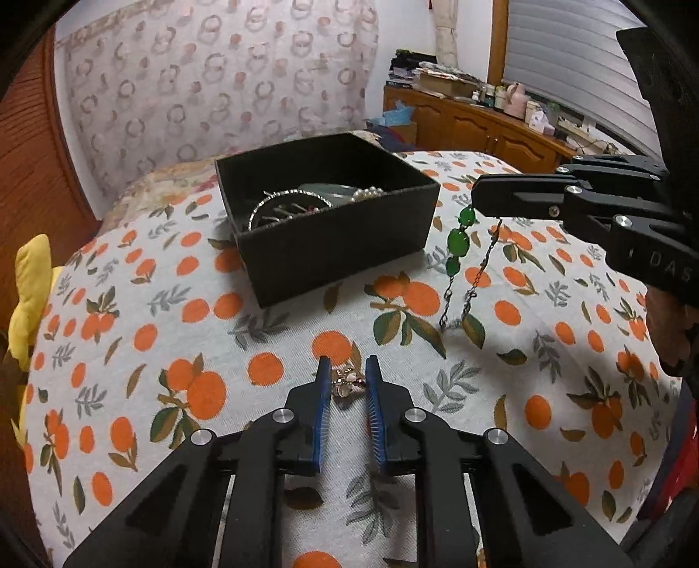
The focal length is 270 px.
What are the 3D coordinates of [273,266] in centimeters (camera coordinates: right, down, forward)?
(-4.0, -1.6, 13.9)

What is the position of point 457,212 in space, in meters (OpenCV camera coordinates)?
(0.107, -0.083, 0.240)

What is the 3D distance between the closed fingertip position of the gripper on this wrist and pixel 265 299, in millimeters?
64

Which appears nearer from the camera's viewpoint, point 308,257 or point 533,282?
point 308,257

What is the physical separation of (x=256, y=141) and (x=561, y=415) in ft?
7.144

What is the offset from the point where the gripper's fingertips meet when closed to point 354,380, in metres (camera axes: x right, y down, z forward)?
(0.003, 0.007, 0.001)

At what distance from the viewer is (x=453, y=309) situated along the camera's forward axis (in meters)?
0.163

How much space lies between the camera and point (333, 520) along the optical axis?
0.285 feet

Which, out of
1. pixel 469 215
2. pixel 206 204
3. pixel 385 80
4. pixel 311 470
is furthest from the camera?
pixel 385 80

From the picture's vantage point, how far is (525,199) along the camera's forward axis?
3.53 inches

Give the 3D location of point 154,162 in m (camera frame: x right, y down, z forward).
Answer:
(-1.414, -0.980, 1.390)

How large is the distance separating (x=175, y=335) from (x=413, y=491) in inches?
6.33

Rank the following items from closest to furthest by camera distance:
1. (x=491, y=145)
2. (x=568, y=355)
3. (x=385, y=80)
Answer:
1. (x=568, y=355)
2. (x=491, y=145)
3. (x=385, y=80)

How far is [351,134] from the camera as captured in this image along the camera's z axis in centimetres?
21.9

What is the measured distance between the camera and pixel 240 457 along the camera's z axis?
2.31 inches

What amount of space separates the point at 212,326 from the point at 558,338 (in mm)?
234

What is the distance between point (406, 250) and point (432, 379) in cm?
9.6

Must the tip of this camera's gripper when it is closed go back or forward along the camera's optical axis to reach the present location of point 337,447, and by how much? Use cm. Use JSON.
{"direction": "back", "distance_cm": 2.1}

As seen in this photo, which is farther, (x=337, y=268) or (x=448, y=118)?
(x=448, y=118)

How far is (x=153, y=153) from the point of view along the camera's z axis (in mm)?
1340

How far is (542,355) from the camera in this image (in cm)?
14.0

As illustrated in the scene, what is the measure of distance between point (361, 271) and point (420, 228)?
0.052 meters

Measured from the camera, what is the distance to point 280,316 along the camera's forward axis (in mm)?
157

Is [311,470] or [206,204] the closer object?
[311,470]

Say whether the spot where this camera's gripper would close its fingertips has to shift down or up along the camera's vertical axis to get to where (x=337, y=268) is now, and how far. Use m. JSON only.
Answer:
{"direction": "up", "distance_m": 0.053}

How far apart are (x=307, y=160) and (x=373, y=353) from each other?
18.2 cm

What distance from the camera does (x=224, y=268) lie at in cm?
18.3
